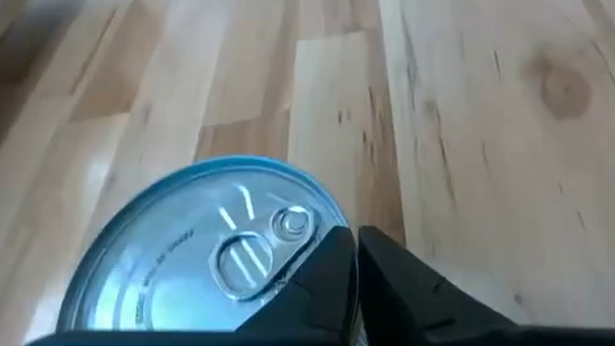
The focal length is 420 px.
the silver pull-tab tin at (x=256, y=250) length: 1.3 in.
